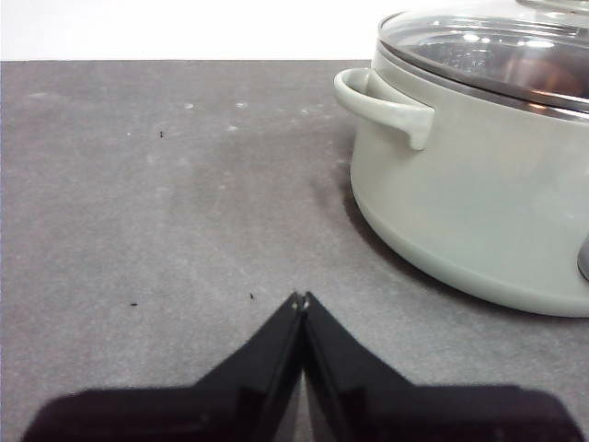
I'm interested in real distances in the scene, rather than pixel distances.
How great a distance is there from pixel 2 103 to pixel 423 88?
49.8 cm

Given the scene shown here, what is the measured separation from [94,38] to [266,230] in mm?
497

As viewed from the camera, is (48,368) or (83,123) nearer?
(48,368)

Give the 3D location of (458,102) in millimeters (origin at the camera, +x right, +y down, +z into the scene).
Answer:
(79, -59, 210)

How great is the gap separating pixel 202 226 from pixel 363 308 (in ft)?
0.46

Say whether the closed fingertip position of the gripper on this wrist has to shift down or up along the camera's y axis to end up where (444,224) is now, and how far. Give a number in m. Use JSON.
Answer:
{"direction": "up", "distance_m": 0.025}

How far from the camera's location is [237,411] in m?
0.06

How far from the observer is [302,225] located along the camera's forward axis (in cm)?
33.3

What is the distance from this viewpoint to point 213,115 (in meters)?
0.50

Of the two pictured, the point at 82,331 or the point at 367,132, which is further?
the point at 367,132

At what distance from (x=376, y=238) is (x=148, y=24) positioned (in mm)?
519

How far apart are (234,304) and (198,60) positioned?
52.8cm

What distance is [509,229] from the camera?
221 mm

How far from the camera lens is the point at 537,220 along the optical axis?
212 millimetres

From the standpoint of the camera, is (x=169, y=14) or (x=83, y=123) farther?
(x=169, y=14)

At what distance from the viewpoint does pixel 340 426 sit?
7.4 centimetres

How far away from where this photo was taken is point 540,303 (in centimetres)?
24.1

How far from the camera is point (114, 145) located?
42.3 cm

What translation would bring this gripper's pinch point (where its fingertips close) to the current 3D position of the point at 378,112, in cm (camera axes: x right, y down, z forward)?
(4.1, -8.5, 9.0)

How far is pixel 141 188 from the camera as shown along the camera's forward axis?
36.1cm

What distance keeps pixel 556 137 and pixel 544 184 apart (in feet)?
0.08

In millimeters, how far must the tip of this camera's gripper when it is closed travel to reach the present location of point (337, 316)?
133

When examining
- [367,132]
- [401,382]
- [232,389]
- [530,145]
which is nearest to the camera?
[232,389]

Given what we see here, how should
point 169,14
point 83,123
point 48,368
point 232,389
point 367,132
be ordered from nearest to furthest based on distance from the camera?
point 232,389 < point 48,368 < point 367,132 < point 83,123 < point 169,14

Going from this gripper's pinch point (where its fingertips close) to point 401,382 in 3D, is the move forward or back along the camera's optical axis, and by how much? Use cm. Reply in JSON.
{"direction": "back", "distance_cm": 5.3}

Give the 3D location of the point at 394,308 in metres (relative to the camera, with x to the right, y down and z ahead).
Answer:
(0.059, 0.056, 0.267)

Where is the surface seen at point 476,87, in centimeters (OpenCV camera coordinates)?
(8.5, -6.5, 20.4)
